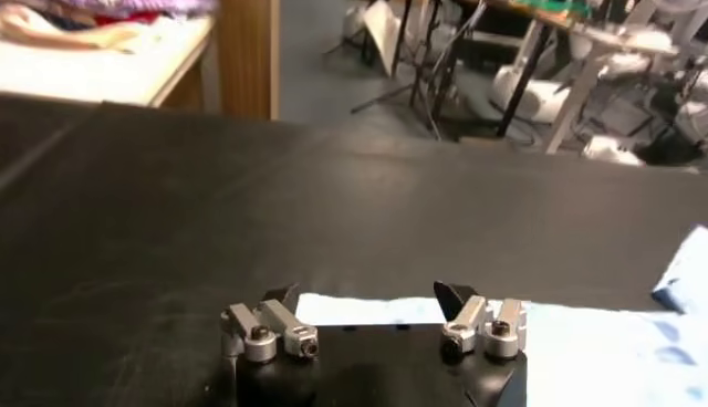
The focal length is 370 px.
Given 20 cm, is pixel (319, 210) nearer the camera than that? No.
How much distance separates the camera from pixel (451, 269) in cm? 28.4 cm.
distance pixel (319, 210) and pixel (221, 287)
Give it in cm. 10.5 cm.
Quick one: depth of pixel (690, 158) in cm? 162.5 cm.
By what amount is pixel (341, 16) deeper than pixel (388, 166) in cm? 372.7 cm.
